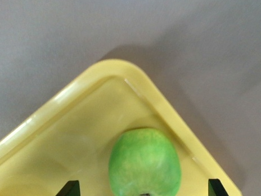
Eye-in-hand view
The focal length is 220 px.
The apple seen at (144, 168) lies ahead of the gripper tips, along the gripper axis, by 4 cm.
